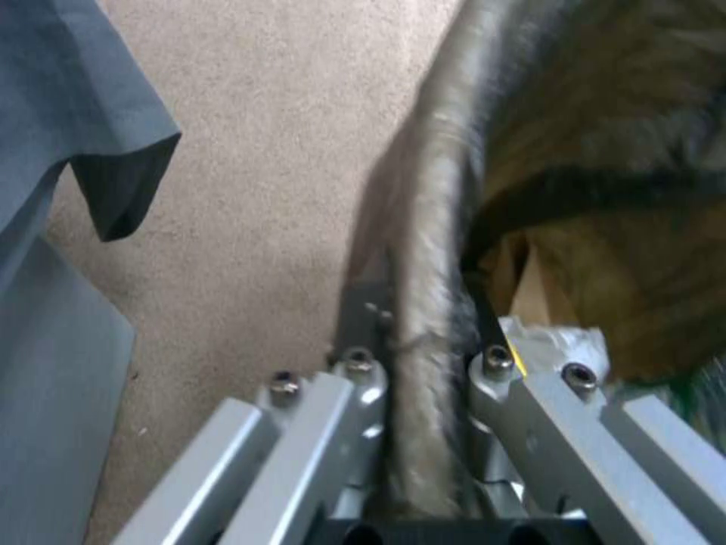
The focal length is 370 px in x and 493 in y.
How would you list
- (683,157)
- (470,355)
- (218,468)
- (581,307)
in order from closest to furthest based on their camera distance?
(218,468) → (470,355) → (683,157) → (581,307)

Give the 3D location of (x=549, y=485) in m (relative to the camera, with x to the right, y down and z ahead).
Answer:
(0.040, 0.033, 0.079)

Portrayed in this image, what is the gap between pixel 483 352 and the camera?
10.2cm

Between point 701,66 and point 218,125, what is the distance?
373mm

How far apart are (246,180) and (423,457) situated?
33.0 cm

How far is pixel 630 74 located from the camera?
6.75 inches

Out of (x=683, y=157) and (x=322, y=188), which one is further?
(x=322, y=188)

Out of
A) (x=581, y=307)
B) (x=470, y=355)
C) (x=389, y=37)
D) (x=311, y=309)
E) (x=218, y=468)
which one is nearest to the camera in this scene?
(x=218, y=468)

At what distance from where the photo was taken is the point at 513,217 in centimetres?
24.2

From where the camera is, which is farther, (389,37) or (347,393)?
(389,37)

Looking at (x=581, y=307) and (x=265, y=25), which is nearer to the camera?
(x=581, y=307)

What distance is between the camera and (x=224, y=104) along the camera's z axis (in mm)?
387

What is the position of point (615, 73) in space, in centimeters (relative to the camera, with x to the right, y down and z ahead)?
(11.7, -7.1, 17.0)

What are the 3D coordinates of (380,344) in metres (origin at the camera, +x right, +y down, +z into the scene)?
(0.005, 0.015, 0.110)

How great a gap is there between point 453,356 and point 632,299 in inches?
8.30

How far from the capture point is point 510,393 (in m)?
0.089

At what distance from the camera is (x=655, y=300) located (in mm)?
235

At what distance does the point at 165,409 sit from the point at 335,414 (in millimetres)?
295

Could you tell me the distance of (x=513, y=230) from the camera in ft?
0.829

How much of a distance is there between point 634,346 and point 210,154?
0.383 meters

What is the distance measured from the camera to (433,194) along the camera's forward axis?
108mm

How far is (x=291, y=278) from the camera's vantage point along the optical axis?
1.176 feet

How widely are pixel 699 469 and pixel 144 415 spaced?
36.1 cm
